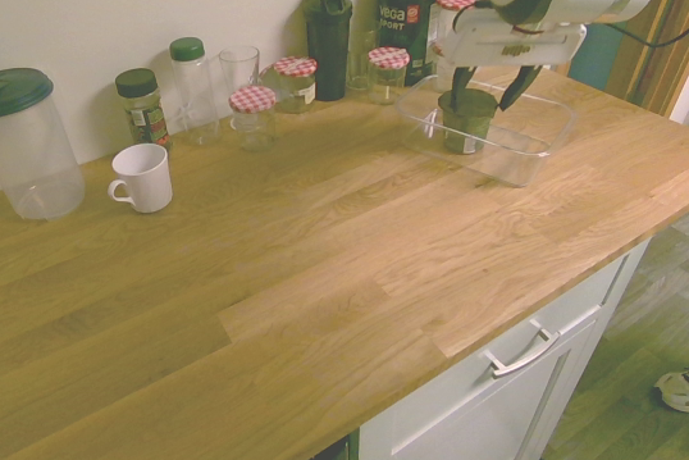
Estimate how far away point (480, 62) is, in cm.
72.0
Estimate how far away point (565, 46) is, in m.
0.72
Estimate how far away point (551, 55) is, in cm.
73.0
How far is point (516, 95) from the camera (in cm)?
79.2
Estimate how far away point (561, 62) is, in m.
0.74
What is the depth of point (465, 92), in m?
0.77
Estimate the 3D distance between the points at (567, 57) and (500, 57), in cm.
10.9
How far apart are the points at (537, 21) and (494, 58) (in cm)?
17.7
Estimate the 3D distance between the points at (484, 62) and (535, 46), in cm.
7.3
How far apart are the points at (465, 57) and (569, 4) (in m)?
0.19
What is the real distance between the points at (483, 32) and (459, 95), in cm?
11.7
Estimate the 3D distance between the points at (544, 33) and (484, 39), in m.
0.09
